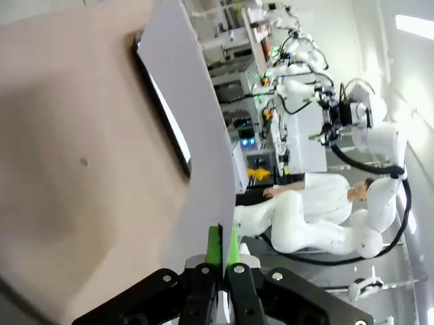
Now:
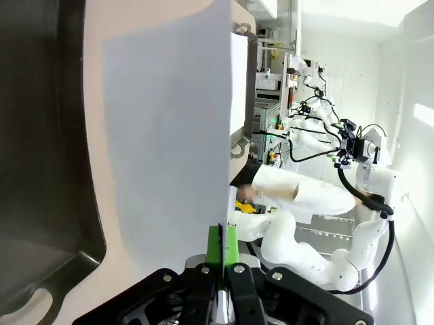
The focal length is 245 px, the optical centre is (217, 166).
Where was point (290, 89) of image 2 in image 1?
[262, 41]
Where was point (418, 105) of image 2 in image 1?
[399, 17]
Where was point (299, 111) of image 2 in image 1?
[279, 59]
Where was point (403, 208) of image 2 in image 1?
[415, 123]
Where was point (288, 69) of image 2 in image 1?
[251, 25]
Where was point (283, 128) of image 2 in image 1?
[269, 81]
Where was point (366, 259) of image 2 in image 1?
[386, 221]
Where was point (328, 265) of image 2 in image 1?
[348, 233]
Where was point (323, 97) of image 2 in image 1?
[299, 36]
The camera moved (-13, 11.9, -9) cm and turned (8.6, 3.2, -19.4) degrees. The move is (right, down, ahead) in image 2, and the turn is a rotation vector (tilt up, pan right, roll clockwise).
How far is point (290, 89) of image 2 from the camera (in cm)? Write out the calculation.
Same point in image 1: (262, 41)
Lens distortion: too large to triangulate
Depth by eye ≈ 228.3 cm
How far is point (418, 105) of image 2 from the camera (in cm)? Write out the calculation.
Same point in image 1: (399, 17)
Lens distortion: too large to triangulate
Depth by eye ≈ 245.5 cm
